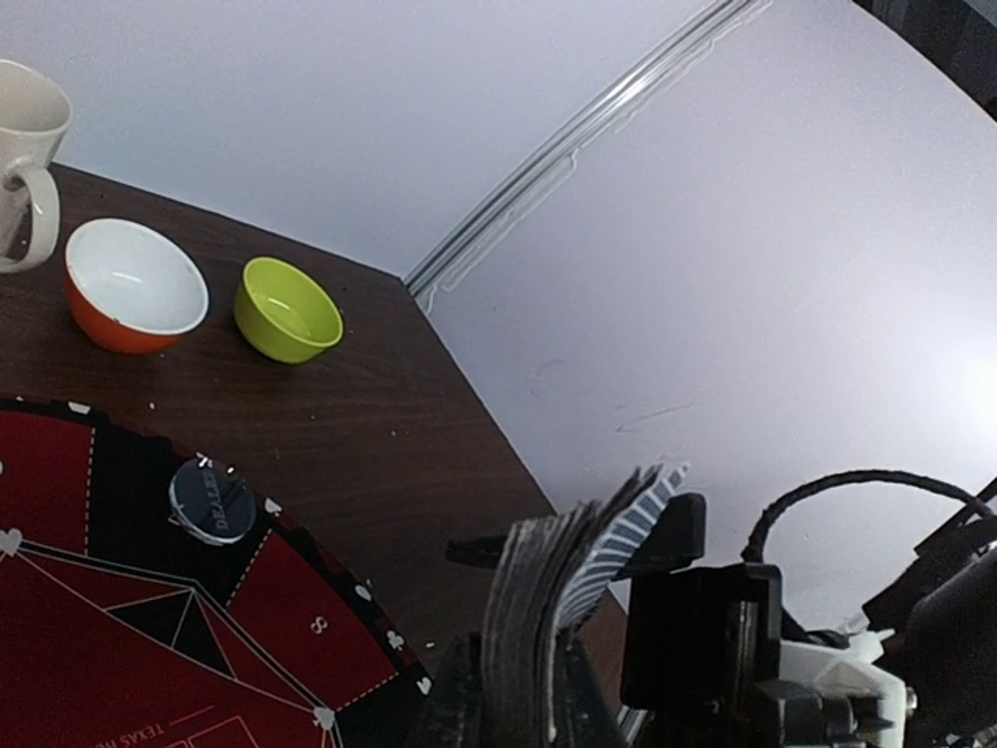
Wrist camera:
sideways offset of the orange bowl @ <136, 292> from fingertips	12 inches to the left.
Own-frame vertical end effector shift toward the orange bowl @ <136, 292>	Up.
the orange bowl @ <136, 292> distance along gripper axis	10 inches.
